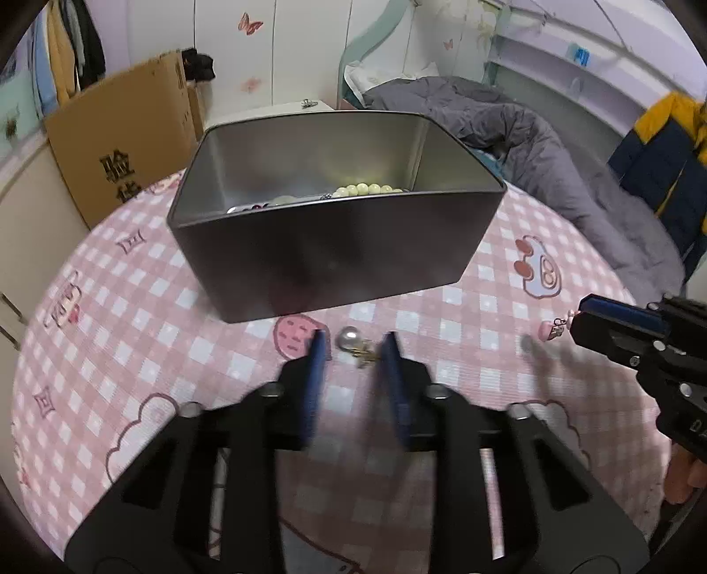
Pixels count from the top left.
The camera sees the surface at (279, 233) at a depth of 3.6 inches.
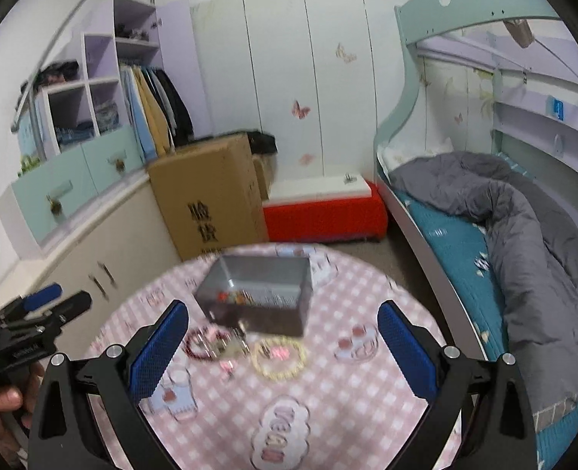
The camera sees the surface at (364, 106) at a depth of 52.8 inches.
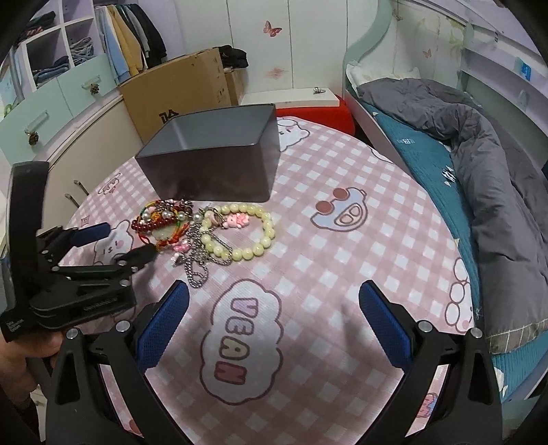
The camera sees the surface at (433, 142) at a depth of 28.8 inches.
